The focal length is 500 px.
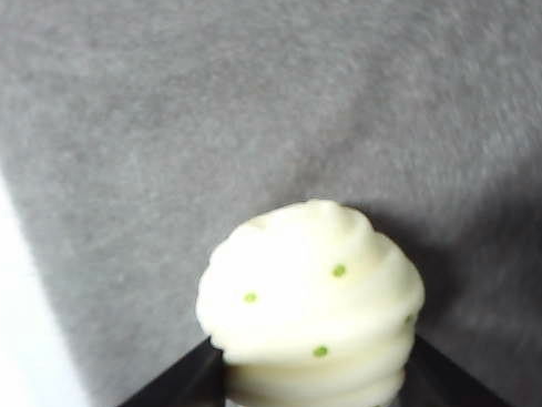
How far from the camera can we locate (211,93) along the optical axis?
0.14 m

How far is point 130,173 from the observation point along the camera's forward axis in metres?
0.14

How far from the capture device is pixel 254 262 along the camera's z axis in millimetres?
101

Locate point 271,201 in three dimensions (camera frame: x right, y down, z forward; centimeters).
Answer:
(0.0, -0.1, 13.5)

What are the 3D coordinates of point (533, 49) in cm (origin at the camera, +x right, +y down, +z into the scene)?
(6.7, -3.9, 12.5)

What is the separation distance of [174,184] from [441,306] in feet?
0.26

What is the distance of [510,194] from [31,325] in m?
0.14

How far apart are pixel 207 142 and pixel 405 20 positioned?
6.1cm

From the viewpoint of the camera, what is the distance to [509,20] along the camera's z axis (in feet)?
0.41

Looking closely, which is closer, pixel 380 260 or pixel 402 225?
pixel 380 260

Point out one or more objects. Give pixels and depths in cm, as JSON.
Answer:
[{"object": "ridged bun", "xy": [312, 314], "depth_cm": 9.5}]

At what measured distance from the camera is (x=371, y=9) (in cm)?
13.1

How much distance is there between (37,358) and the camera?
5.72 inches

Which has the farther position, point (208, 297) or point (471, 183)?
point (471, 183)

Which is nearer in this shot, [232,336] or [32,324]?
[232,336]

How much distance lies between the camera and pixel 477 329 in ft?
0.41

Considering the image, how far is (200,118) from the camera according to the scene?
138 mm

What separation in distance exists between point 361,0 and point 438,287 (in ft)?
0.26
